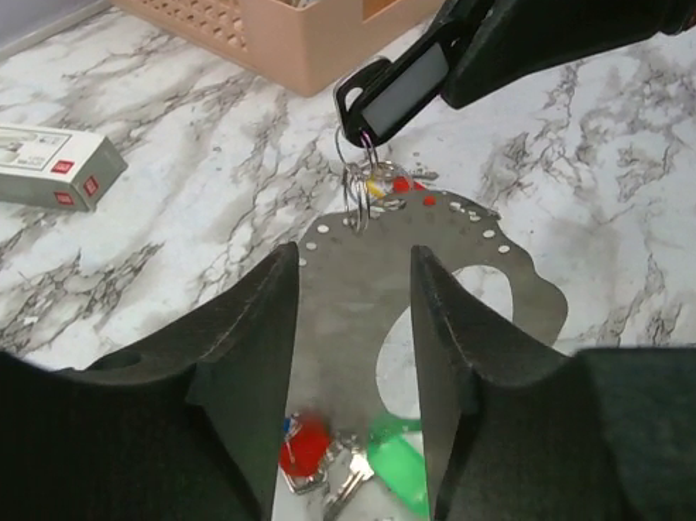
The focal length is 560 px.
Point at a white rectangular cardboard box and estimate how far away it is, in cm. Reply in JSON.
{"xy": [2, 161], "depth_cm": 40.1}
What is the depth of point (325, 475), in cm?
28.0
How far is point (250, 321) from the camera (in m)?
0.093
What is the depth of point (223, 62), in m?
0.554
